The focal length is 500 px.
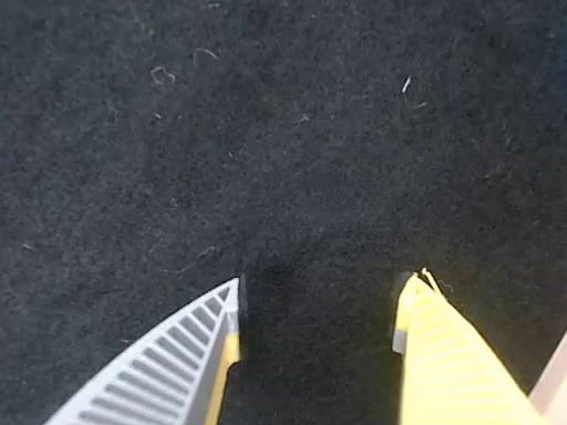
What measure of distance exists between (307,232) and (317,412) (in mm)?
48

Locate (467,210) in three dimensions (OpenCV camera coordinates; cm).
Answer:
(4.8, 0.0, 13.3)

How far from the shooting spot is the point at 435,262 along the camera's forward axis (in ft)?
0.438

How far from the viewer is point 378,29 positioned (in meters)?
0.129

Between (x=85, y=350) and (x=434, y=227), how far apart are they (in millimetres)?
95

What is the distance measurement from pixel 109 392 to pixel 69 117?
0.071 metres

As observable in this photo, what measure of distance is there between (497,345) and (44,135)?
0.129 metres

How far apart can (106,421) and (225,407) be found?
57 mm

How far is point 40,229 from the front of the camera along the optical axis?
0.411 feet

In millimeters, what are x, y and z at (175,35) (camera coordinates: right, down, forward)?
(-27, -44, 125)

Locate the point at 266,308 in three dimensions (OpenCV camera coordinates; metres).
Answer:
(-0.004, 0.025, 0.131)

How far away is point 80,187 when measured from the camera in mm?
125

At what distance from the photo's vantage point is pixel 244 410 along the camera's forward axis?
0.132 meters

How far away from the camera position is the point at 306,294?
13.1 centimetres

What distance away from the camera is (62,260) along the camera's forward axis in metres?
0.126

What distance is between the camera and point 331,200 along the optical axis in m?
0.130

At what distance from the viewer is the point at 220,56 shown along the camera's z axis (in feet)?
0.414

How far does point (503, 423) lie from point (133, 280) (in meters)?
0.089
